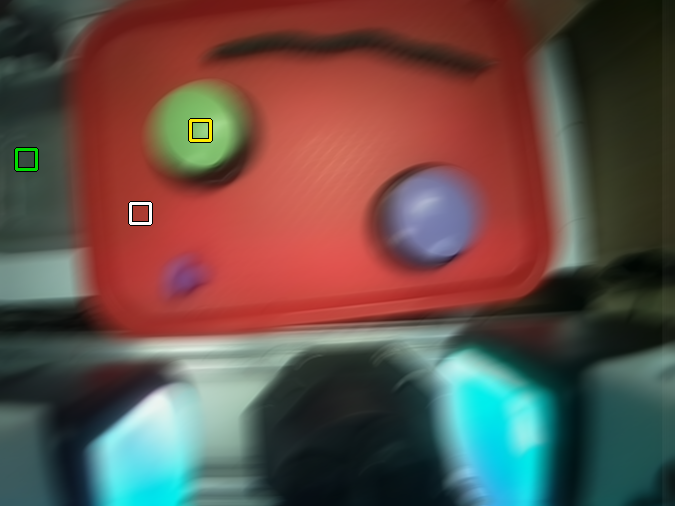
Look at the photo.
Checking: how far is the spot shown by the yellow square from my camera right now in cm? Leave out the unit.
26
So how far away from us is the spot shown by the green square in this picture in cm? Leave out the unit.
29
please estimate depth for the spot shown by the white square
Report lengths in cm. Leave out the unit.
29
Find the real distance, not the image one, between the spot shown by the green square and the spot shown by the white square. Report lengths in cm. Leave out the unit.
12
